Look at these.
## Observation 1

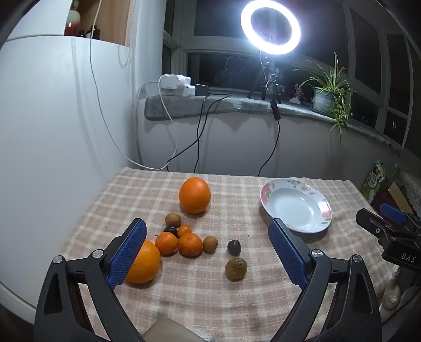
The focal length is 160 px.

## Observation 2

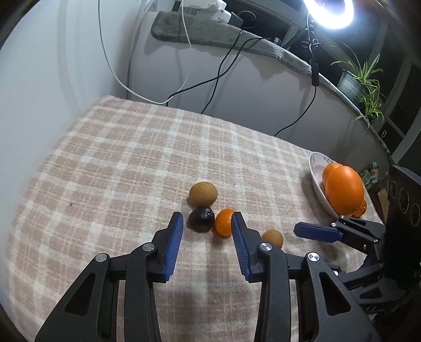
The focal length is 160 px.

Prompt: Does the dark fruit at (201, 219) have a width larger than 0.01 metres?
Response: Yes

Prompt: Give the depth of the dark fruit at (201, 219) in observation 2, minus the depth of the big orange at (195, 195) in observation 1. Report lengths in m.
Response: -0.160 metres

